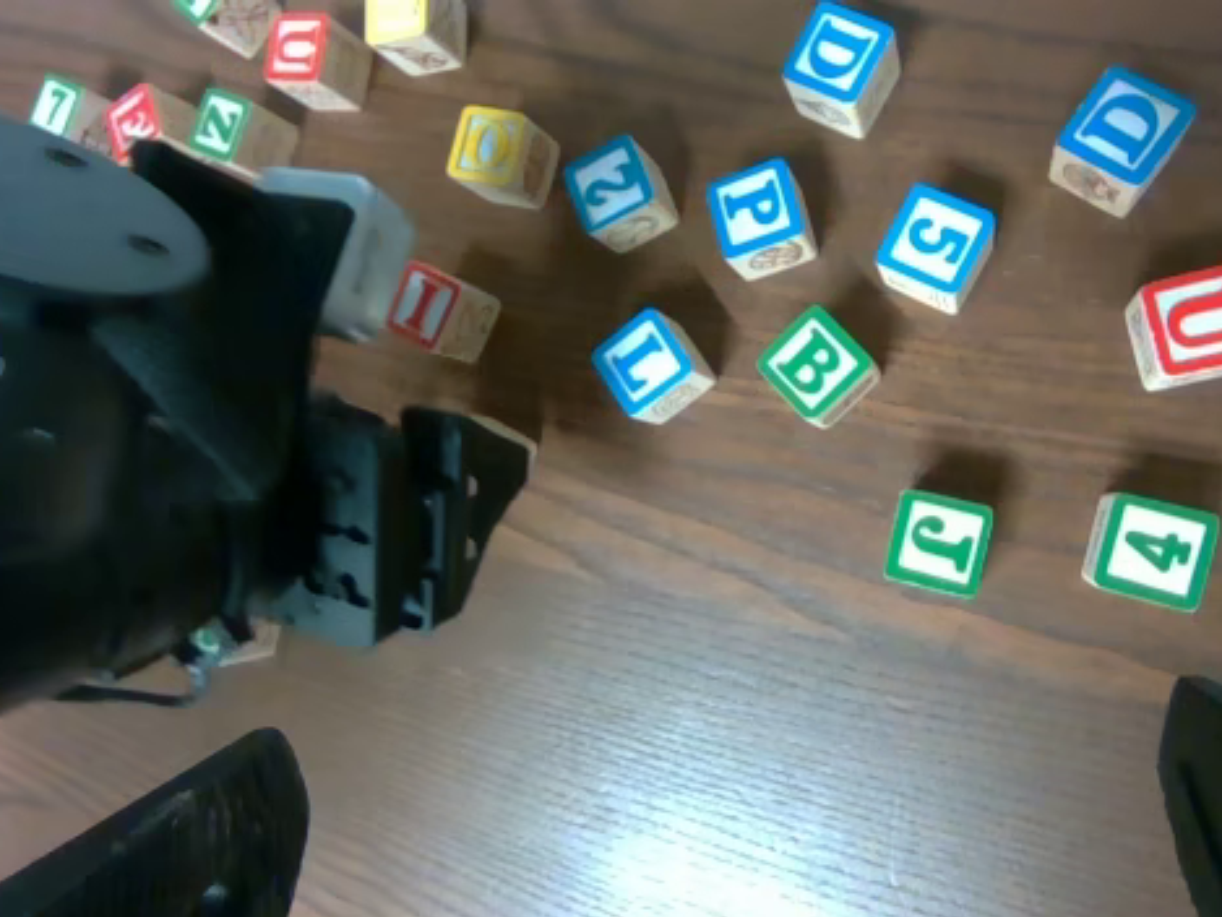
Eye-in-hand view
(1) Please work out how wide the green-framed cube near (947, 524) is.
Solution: 30 millimeters.
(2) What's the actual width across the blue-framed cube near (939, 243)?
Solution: 32 millimeters.
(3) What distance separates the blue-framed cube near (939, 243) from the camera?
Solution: 279 millimeters.
